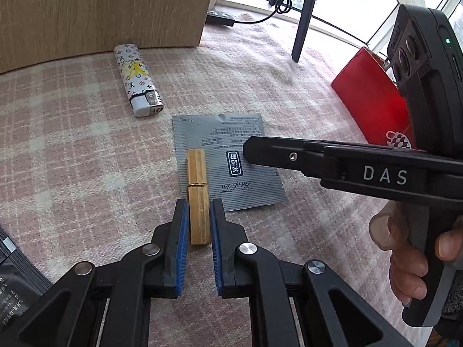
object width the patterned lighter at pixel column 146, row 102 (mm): 21
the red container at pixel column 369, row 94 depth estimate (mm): 243
